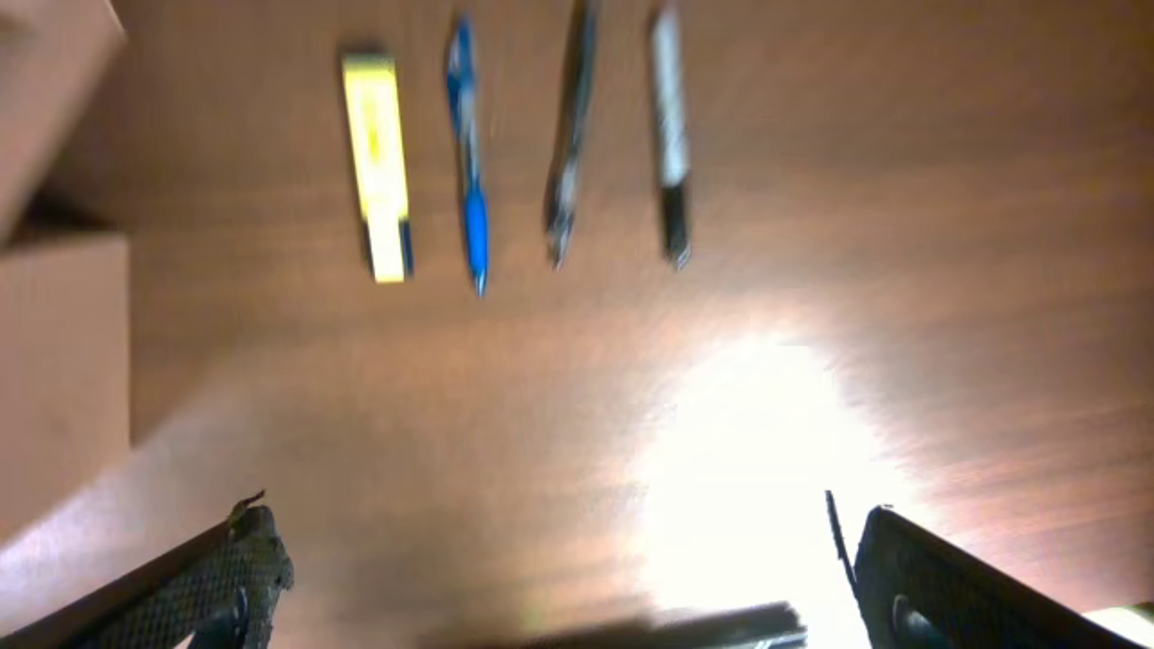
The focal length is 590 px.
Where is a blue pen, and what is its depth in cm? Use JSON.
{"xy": [462, 80], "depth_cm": 31.4}
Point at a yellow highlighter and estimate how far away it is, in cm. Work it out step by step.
Location: (370, 69)
Edge pixels: (367, 53), (389, 281)
Size in the image = sqrt((389 - 367)**2 + (281 - 53)**2) = 229 px
True size ~ 12.2 cm
Depth = focal length * true size / size in the image = 590 * 12.2 / 229 = 31.4 cm
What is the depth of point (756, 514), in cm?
41.6
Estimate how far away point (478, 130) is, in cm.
32.6
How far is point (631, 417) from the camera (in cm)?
38.4
